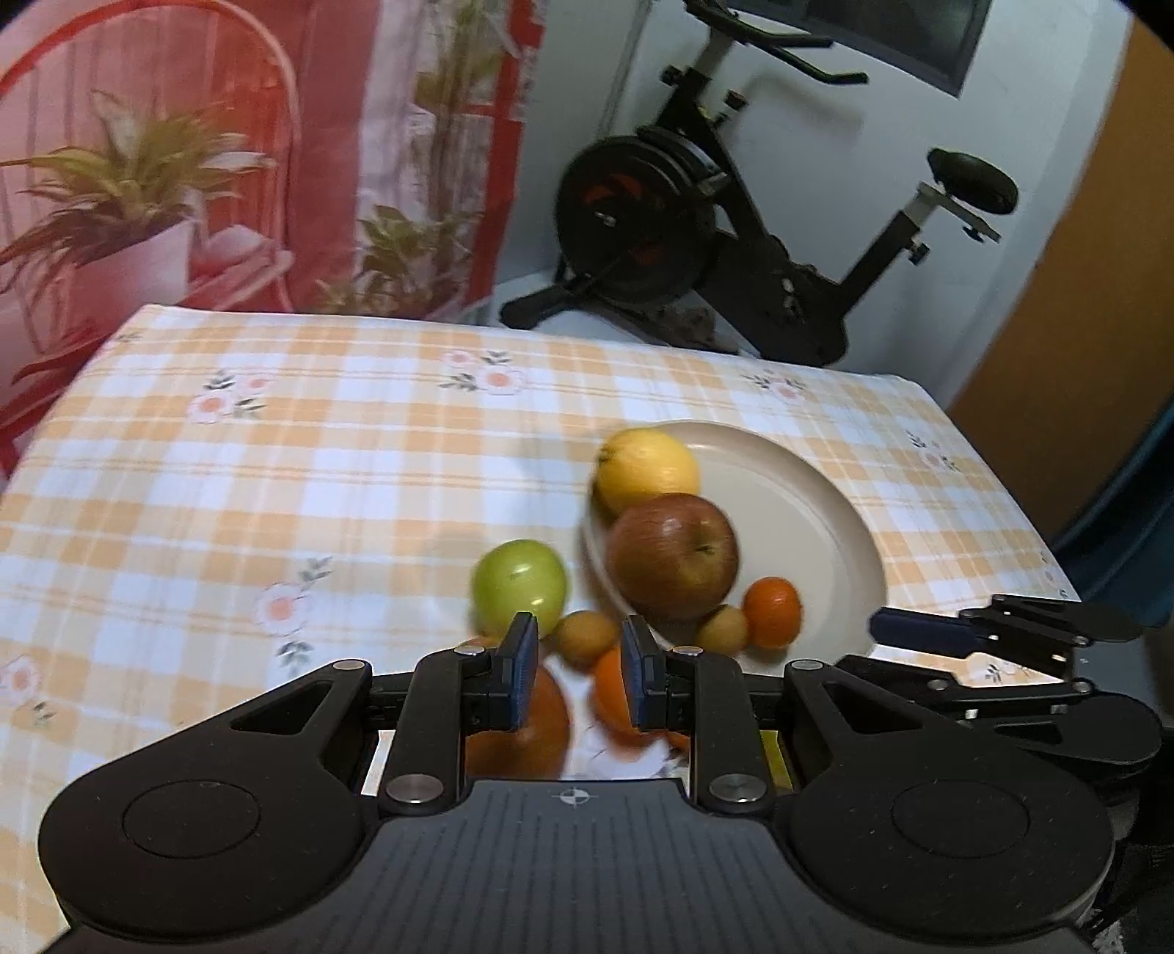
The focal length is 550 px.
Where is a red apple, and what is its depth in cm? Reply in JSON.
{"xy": [670, 548], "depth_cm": 23.8}
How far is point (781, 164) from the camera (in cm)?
118.9
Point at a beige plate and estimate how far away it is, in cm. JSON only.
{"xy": [797, 528], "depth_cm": 34.7}
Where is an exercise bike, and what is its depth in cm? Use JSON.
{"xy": [637, 200], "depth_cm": 120.2}
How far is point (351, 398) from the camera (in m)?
0.351
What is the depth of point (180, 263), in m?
0.417
